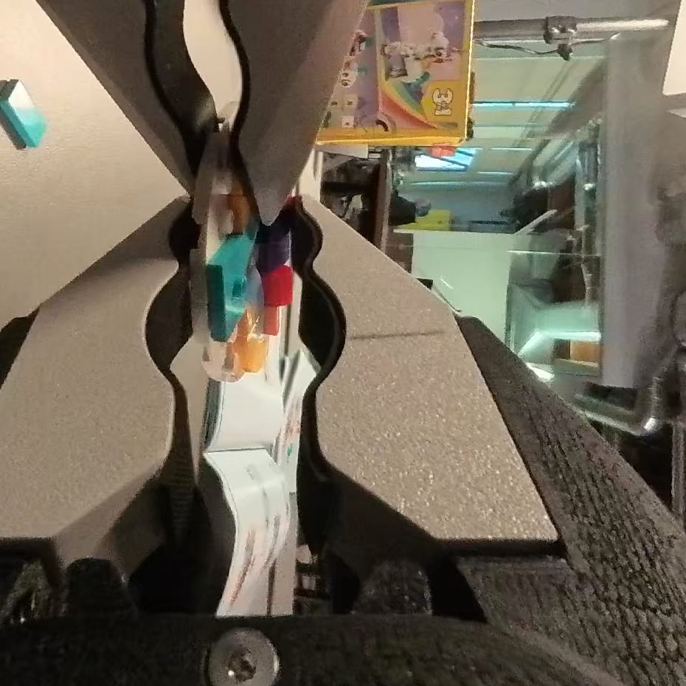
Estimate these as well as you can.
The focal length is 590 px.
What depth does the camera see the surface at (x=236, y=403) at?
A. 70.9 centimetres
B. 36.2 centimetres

B

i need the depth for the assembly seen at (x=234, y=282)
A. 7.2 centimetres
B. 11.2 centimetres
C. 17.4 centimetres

B

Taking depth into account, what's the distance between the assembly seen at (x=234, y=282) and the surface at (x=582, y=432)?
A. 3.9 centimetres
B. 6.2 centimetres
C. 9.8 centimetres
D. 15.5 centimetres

B

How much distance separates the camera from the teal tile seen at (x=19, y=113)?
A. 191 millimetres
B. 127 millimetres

B

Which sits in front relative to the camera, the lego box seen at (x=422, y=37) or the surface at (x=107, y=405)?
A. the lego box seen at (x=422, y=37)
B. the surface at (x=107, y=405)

B

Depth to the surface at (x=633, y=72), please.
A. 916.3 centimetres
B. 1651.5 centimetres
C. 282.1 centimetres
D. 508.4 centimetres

D

